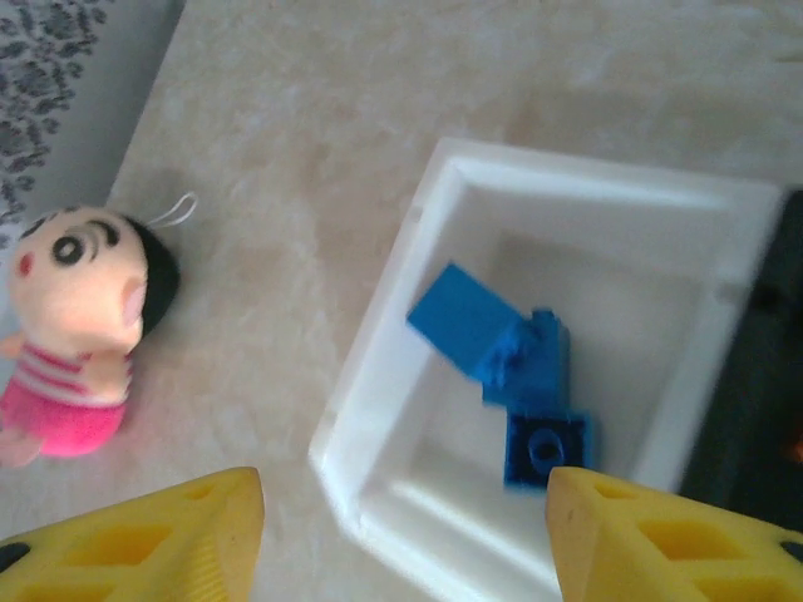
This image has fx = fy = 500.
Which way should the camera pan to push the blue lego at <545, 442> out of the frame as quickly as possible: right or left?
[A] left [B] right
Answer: A
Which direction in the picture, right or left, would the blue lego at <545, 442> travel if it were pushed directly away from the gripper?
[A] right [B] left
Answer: A
